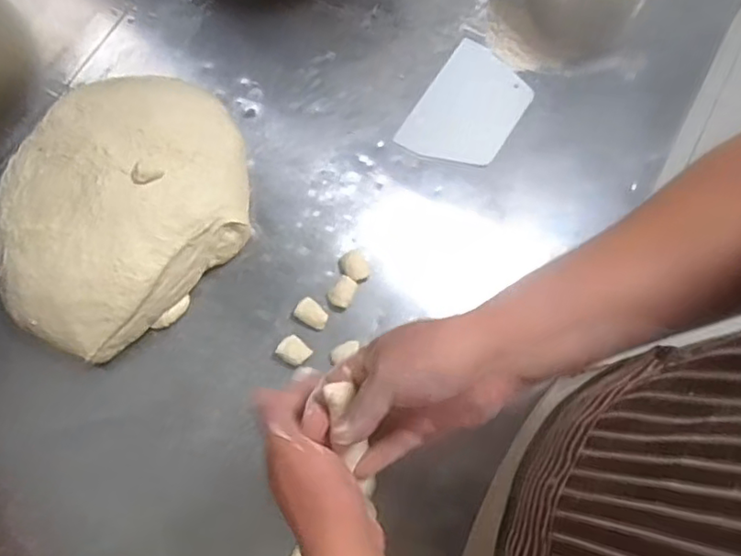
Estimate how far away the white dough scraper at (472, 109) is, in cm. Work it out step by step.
Opposite edges: (489, 48), (415, 154)
True size ≈ 17.1 cm
Apparent size = √((489 - 415)² + (154 - 48)²) = 129 px
Focal length ≈ 620 px
Depth = focal length × true size / apparent size = 620 × 17.1 / 129 = 82.2 cm
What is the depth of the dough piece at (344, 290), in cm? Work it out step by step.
Opposite edges: (352, 279), (332, 306)
True size ≈ 3.9 cm
Apparent size = √((352 - 332)² + (306 - 279)²) = 34 px
Depth = focal length × true size / apparent size = 620 × 3.9 / 34 = 71.1 cm
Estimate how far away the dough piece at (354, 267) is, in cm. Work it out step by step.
Opposite edges: (357, 248), (357, 282)
True size ≈ 4.0 cm
Apparent size = 282 - 248 = 34 px
Depth = focal length × true size / apparent size = 620 × 4.0 / 34 = 72.9 cm
